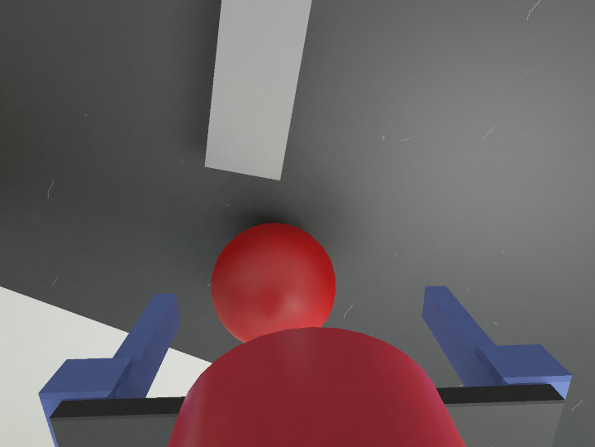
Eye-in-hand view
Is the point at <383, 75> left or right of the robot hand?
right
vertical offset of the ball from the tool axis in the gripper's frame, in cm? Number only. Positive means up.
0.9
Give the distance from the end effector fingertips to the block. [cm] Number only.
8.5
How far is it from the fingertips to the point at <320, 32>, in cm? Number only.
11.4
Must the end effector translate rightward to align with the ball? Answer yes or no.
no
